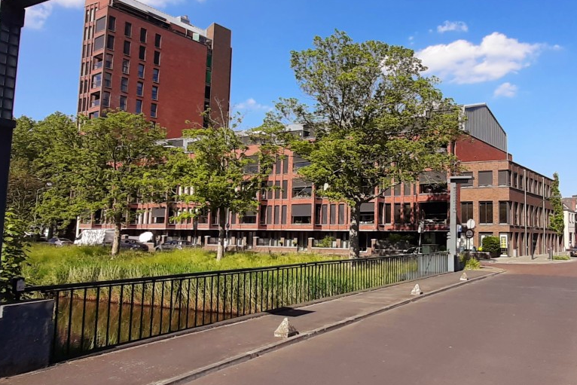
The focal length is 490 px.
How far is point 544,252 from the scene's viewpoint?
66.2 metres

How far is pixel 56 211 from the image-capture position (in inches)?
1197

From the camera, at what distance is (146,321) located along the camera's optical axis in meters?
13.9

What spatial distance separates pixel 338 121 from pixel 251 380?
25.8 metres

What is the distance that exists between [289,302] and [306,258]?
13.3 metres

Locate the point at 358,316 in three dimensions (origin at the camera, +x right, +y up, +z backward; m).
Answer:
(1.57, -2.79, -11.14)

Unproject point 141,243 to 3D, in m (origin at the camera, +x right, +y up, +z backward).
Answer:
(-16.20, -5.65, -53.41)

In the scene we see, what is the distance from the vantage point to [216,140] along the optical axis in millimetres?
26865

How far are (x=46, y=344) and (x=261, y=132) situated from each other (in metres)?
22.7

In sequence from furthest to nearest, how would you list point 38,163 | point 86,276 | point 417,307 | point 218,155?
1. point 38,163
2. point 218,155
3. point 86,276
4. point 417,307

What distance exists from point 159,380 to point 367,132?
84.8ft

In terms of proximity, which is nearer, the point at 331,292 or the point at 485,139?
the point at 331,292

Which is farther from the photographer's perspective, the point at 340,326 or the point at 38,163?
the point at 38,163

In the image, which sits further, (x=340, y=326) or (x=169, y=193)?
(x=169, y=193)

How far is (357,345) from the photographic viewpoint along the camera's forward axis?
8611mm

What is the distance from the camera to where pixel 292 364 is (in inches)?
286

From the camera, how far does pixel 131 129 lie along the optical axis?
31.0 m

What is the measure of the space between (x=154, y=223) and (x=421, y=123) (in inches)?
2094

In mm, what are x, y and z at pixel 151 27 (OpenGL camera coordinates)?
(-22383, 26873, -77921)

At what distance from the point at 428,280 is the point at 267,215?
46000 mm

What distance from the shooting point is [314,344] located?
28.2 feet

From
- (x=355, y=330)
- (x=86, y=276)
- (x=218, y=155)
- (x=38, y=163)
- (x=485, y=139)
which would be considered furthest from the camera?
(x=485, y=139)

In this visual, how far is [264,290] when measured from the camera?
1384cm
